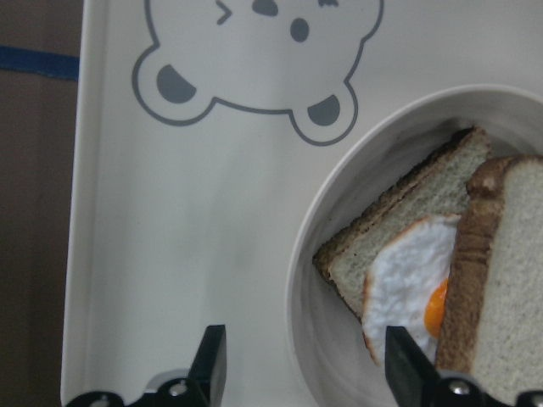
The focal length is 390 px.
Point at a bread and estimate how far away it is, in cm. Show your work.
Pixel: (433, 188)
Edge pixels: (336, 287), (484, 132)
Span in the image = √((484 − 336)² + (287 − 132)²) = 214 px
True span ≈ 11.3 cm
Depth = focal length × true span / span in the image = 390 × 11.3 / 214 = 20.6 cm
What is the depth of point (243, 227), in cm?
19.2
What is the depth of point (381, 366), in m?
0.204
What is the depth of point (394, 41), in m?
0.199
